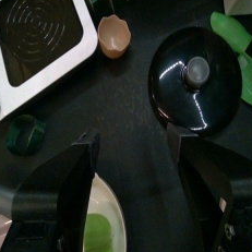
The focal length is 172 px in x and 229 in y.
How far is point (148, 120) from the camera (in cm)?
23.5
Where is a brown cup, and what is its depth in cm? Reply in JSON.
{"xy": [115, 37], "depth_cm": 24.3}
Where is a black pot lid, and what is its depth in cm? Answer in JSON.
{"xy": [197, 79], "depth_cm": 20.5}
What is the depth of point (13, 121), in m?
0.241
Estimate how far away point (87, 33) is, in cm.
23.3
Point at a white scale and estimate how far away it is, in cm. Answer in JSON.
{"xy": [34, 31], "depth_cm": 24.6}
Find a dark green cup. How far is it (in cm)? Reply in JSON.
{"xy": [26, 135], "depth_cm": 24.7}
